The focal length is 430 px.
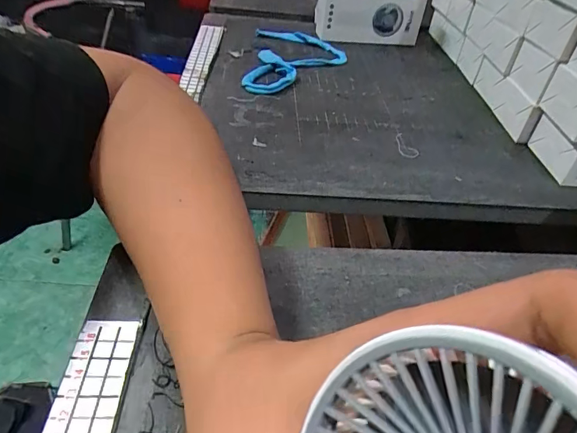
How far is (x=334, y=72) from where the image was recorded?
0.528 metres

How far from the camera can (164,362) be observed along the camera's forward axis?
21.8 centimetres

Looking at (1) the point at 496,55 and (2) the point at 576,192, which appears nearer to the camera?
(2) the point at 576,192

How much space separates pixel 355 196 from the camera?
0.339m

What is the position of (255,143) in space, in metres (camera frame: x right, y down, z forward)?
(-0.029, -0.064, 0.377)

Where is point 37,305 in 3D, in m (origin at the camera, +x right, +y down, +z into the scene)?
(-0.703, 0.249, 1.204)

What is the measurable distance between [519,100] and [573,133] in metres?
0.093

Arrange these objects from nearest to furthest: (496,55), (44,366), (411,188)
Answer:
(411,188), (496,55), (44,366)

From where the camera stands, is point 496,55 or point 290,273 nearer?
point 290,273

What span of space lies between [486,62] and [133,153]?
441 millimetres

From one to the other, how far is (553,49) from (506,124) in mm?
84

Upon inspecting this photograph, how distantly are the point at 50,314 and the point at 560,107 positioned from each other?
4.137ft

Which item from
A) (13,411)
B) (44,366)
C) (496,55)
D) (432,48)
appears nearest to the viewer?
(496,55)

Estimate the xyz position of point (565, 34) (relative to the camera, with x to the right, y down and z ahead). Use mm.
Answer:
(241, -159, 374)

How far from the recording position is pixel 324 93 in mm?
473

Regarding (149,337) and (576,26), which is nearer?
(149,337)

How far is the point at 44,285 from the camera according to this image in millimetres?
1266

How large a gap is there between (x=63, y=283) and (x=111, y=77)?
3.992ft

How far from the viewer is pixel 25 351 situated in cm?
111.5

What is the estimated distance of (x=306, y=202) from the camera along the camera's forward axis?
13.27 inches

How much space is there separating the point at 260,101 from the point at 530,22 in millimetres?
273

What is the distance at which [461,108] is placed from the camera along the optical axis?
1.598 ft

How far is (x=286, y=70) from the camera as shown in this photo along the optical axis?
1.624 ft
